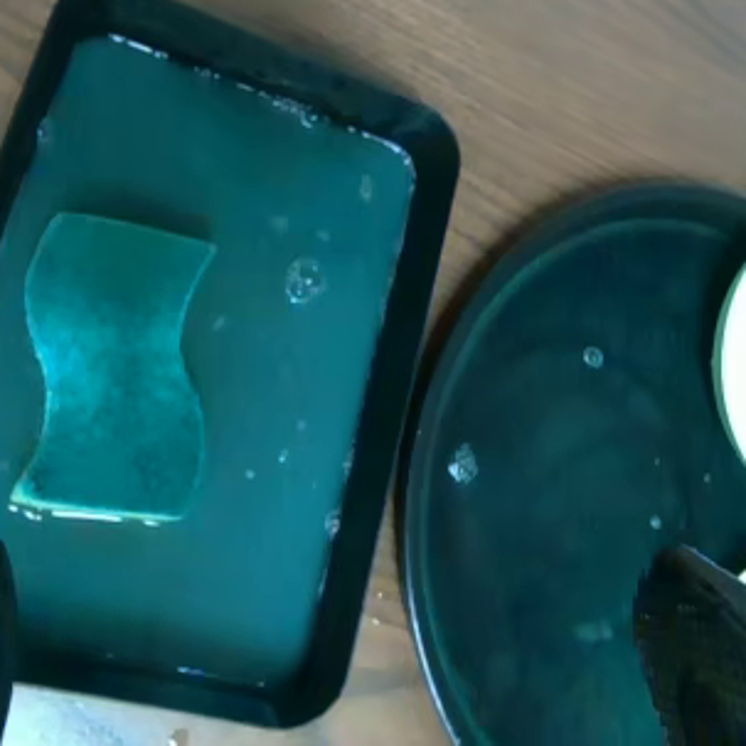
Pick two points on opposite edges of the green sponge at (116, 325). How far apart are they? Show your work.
Real size ≈ 11.5 cm
Opposite edges: (104, 516), (124, 221)
Apparent size = √((124 − 104)² + (516 − 221)²) = 296 px
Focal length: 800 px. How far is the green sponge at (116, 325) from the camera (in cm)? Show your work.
Depth = focal length × real size / apparent size = 800 × 11.5 / 296 = 31.1 cm
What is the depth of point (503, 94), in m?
0.432
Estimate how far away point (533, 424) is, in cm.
39.9
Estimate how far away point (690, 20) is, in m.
0.488
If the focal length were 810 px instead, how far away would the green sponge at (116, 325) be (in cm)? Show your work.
Depth = focal length × real size / apparent size = 810 × 11.5 / 296 = 31.5 cm
